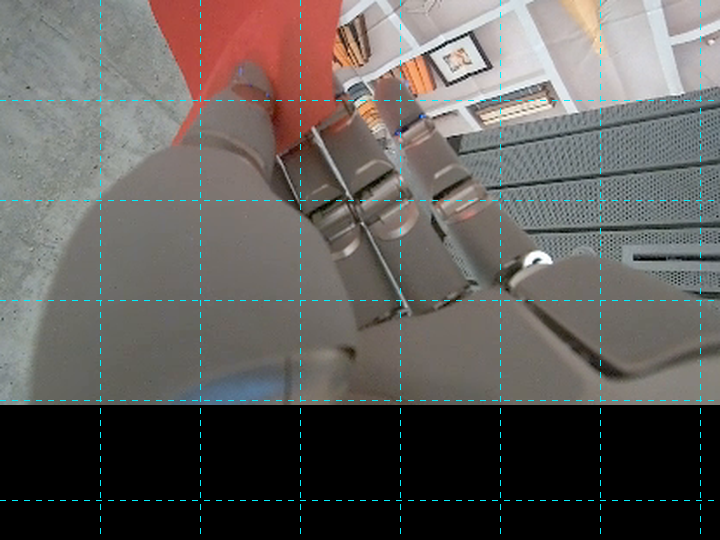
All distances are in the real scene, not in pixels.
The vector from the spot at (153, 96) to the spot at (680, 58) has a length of 0.976 m.
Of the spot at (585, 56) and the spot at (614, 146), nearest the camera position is the spot at (585, 56).
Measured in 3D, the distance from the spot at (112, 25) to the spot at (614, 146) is 1.572 m.
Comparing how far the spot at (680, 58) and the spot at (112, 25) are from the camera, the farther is the spot at (112, 25).
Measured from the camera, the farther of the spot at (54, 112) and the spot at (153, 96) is the spot at (153, 96).
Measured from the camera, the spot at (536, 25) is 0.672 m away.
